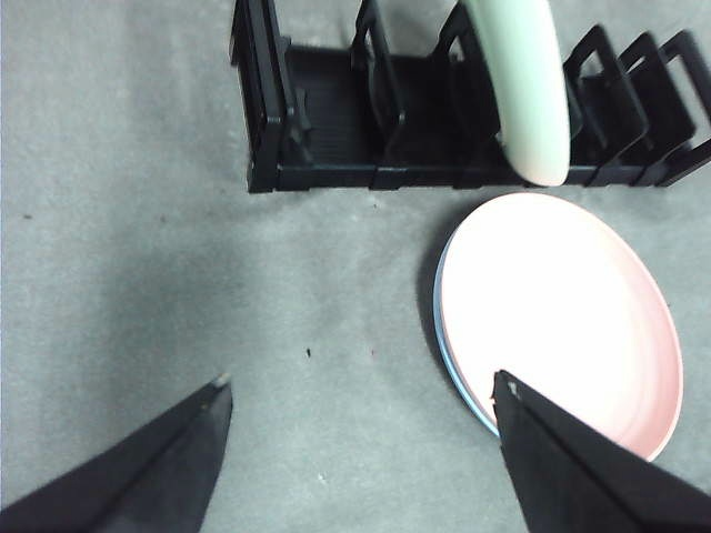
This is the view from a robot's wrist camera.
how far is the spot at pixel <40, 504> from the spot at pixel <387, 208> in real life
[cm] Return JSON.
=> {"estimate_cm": 32.1}
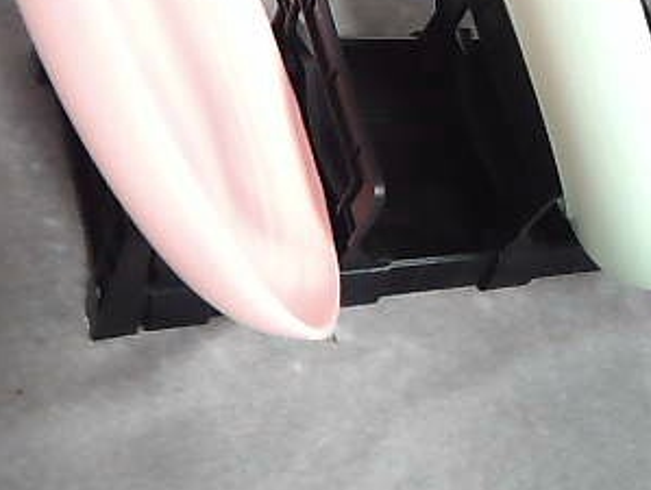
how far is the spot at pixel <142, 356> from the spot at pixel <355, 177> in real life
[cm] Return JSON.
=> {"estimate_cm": 9.9}
